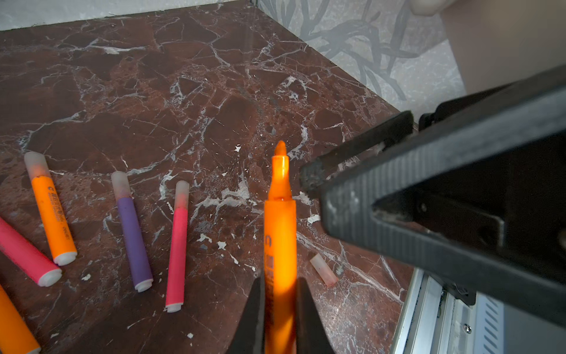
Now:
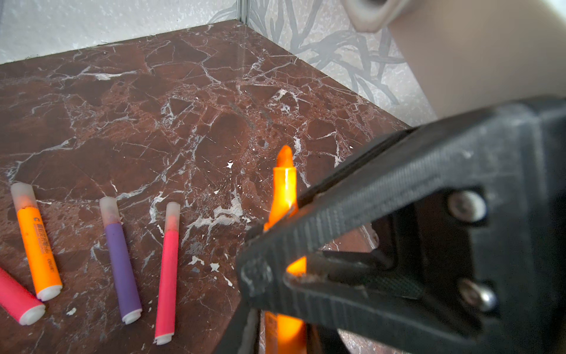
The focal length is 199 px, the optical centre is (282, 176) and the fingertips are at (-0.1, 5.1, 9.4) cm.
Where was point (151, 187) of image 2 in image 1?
[161, 165]
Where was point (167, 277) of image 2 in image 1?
[177, 251]
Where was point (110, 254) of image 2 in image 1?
[122, 226]
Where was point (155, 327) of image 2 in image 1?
[166, 296]
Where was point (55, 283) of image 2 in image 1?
[71, 249]
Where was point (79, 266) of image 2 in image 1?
[92, 236]
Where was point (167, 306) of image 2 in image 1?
[177, 278]
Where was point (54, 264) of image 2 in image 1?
[69, 232]
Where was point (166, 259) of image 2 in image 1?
[176, 234]
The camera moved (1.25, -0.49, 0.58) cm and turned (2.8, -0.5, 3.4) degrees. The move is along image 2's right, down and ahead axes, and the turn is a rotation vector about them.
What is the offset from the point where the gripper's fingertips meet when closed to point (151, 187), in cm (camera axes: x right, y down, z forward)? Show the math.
Match in image 1: (161, 165)
Lens distortion: small
With the camera's turn undone = (161, 165) rotated by (-2.8, 0.5, -3.4) degrees = (163, 182)
Shift in x = 163 - 151 = 12 px
Pixels from centre = 163 - 282 = -119 px
Depth = (focal length * move right - pixels from centre * move ahead) / shift = (199 * 1.25 - (-119) * 0.58) / 12 = (248.75 - (-69.02)) / 12 = 317.77 / 12 = 26.5 cm
Right of the camera = (x - centre x) * depth / focal length = (151 - 282) * 26.5 / 199 = -17.4 cm
Down from the camera = (y - centre y) * depth / focal length = (187 - 176) * 26.5 / 199 = 1.5 cm
From the fingertips = (right, down, depth) - fingertips = (-17.4, 1.5, 26.5) - (-0.1, 5.1, 9.4) = (-17.3, -3.6, 17.1) cm
Between the fingers? no
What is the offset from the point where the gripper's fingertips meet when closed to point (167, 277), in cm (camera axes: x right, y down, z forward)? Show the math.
Match in image 1: (177, 251)
Lens distortion: small
With the camera's turn undone = (177, 251) rotated by (-2.8, 0.5, -3.4) degrees = (182, 268)
Shift in x = 182 - 167 = 15 px
Pixels from centre = 182 - 282 = -100 px
Depth = (focal length * move right - pixels from centre * move ahead) / shift = (199 * 1.25 - (-100) * 0.58) / 15 = (248.75 - (-58)) / 15 = 306.75 / 15 = 20.4 cm
Right of the camera ~ -11.7 cm
Down from the camera ~ 9.8 cm
From the fingertips = (right, down, depth) - fingertips = (-11.7, 9.8, 20.4) - (-0.1, 5.1, 9.4) = (-11.6, 4.7, 11.0) cm
Between the fingers? no
